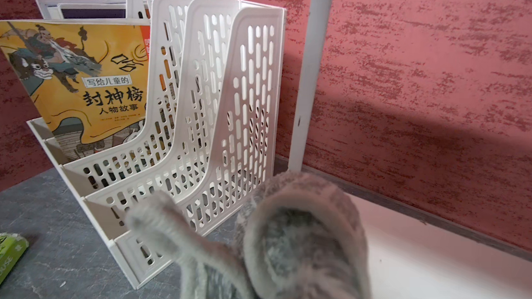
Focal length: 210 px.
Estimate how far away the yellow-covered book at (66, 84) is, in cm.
27.7
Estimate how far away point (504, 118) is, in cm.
31.9
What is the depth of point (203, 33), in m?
0.28
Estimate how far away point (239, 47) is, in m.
0.23
